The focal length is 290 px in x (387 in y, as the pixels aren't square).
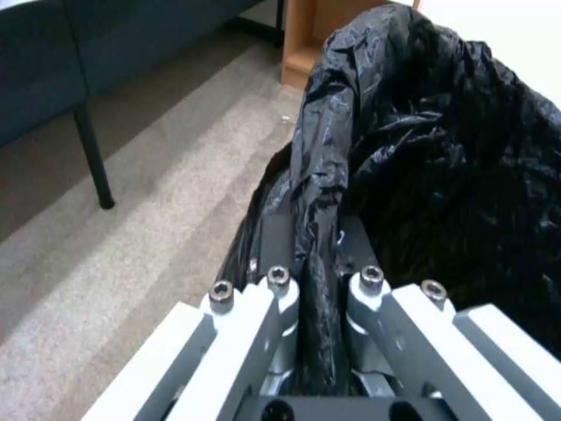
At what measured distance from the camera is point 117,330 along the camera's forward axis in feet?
1.517

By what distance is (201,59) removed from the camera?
1123 mm

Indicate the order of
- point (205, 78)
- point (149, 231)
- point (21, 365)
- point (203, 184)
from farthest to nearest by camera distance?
point (205, 78) > point (203, 184) > point (149, 231) > point (21, 365)

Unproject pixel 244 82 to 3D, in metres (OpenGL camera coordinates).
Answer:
(-0.133, 0.346, -1.040)

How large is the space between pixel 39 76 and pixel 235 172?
0.409 meters

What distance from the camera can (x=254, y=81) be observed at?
105.5 cm

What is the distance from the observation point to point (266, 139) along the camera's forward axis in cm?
84.0

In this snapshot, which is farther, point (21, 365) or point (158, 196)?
point (158, 196)

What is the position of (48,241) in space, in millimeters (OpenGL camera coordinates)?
(-452, -47, -546)

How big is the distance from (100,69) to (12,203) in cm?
31.4

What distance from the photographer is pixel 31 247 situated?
21.04 inches

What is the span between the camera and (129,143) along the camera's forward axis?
0.757m

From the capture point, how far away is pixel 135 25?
53.5cm

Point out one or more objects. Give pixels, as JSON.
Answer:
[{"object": "crinkly black bag", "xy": [444, 152]}]

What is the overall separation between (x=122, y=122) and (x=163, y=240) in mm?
390

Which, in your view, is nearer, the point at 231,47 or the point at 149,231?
the point at 149,231

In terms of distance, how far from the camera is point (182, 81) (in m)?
0.994

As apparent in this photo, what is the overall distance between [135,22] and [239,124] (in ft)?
1.238
